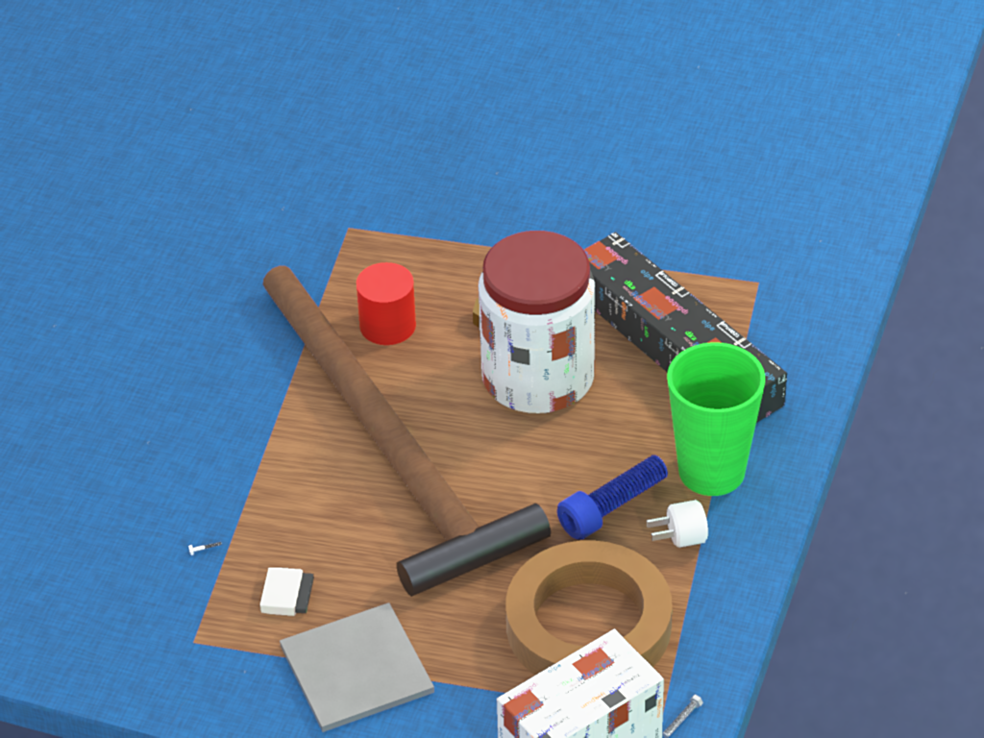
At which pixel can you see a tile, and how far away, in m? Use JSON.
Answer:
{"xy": [356, 667], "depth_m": 1.957}

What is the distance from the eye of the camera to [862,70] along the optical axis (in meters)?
2.40

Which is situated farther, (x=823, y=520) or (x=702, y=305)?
(x=823, y=520)

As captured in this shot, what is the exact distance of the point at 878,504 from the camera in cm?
298.8

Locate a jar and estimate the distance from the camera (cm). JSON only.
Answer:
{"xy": [536, 322], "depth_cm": 205.6}

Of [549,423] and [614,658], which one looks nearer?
[614,658]

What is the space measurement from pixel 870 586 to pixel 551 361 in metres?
0.92

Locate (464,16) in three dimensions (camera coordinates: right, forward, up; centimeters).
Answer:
(-2.4, 246.3, 30.3)

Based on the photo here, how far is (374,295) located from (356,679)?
0.34 meters

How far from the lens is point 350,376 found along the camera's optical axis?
6.975 feet

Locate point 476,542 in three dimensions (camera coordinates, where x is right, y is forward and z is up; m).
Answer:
(-0.011, 2.008, -0.122)

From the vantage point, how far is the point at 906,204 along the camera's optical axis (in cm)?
228.2

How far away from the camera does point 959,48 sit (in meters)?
2.42

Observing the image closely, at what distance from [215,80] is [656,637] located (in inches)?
28.29

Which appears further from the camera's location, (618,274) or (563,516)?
(618,274)

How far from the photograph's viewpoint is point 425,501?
2.04 m

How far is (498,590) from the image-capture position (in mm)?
2010

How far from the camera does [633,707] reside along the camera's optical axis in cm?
184.1

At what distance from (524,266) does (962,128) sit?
145.3 centimetres
